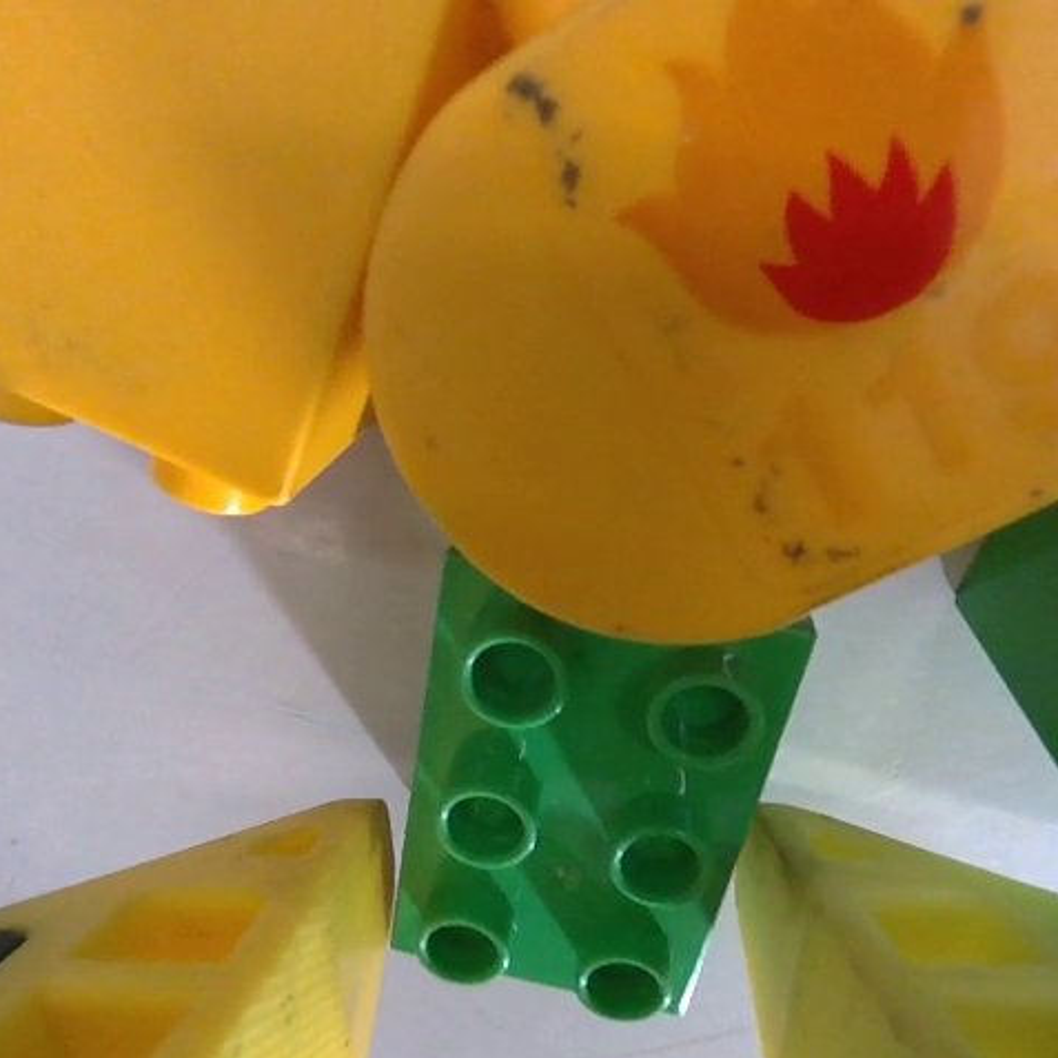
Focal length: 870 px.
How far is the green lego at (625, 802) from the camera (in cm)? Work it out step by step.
Physical size ≈ 3.1 cm
Endpoints: (416, 762), (749, 827)
Size in pixels = √((749 - 416)² + (827 - 762)²) = 339 px
Depth = focal length × physical size / size in pixels = 870 × 3.1 / 339 = 8.0 cm
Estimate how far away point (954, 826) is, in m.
0.100
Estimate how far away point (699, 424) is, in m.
0.053
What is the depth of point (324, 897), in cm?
7.0
